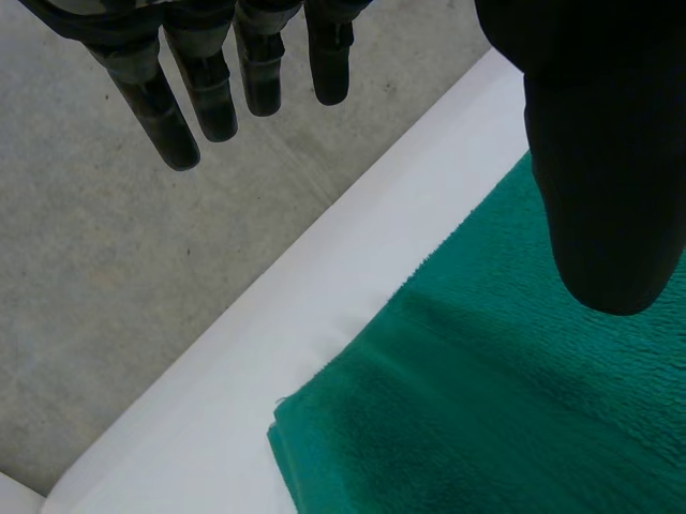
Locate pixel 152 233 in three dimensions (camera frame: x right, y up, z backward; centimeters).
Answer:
(-27.4, 3.8, -60.2)

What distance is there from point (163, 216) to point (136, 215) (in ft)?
0.115

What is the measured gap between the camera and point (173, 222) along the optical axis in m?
0.609

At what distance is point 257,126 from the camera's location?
0.631 meters

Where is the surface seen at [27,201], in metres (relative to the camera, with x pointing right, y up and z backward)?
(-0.408, 0.076, -0.538)

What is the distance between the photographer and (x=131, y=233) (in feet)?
1.940

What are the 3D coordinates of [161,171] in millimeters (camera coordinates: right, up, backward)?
(-258, 126, -593)

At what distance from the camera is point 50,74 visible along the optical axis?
20.61 inches

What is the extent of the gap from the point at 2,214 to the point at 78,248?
9.3 centimetres

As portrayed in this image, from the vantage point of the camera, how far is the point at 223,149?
62.0 cm

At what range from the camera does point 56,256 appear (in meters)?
0.561

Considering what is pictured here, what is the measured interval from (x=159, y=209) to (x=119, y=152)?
3.54 inches

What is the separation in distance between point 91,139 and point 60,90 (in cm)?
6.6

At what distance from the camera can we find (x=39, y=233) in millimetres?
549

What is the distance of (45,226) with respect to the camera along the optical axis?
55.0 centimetres

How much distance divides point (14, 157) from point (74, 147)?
0.223 feet

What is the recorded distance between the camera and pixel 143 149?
57.8 centimetres
